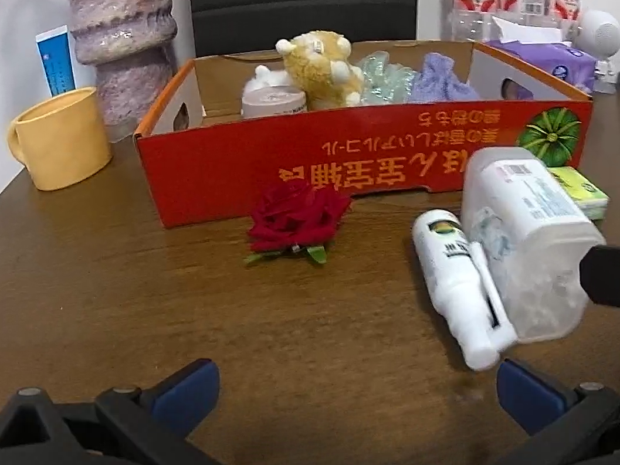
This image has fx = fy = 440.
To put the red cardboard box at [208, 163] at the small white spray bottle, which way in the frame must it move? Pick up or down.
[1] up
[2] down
2
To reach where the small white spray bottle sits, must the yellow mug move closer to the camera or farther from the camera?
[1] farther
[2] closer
2
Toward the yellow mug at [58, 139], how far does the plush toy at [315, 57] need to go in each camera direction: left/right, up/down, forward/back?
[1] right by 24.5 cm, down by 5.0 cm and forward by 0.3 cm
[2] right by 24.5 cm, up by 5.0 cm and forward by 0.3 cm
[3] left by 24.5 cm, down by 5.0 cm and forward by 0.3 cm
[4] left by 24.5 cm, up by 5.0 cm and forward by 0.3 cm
3
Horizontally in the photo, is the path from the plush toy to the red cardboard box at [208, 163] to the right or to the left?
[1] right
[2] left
2
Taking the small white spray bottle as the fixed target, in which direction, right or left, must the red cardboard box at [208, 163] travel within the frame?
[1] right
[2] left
1
